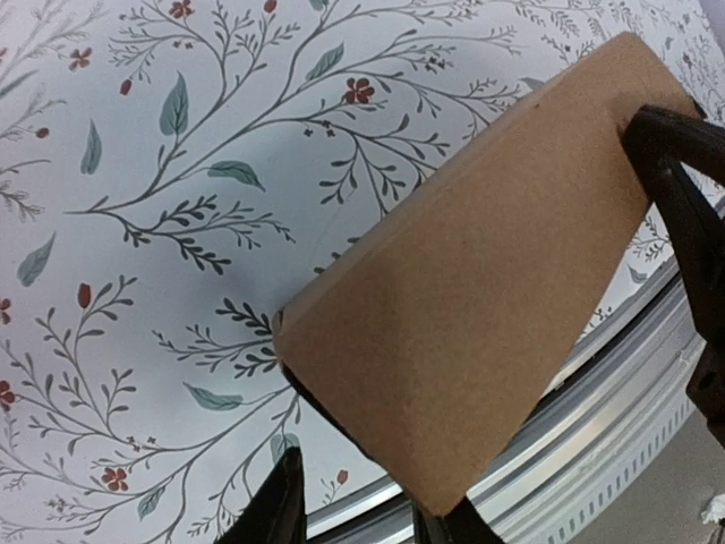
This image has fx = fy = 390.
Give me the in-plane correction for aiming the gripper at the cardboard at x=434, y=334.
1.8 centimetres to the right; 3.4 centimetres up

Along the line the hand is pointing, how far ahead of the fingertips does the cardboard at x=434, y=334 lie?
about 1.4 centimetres

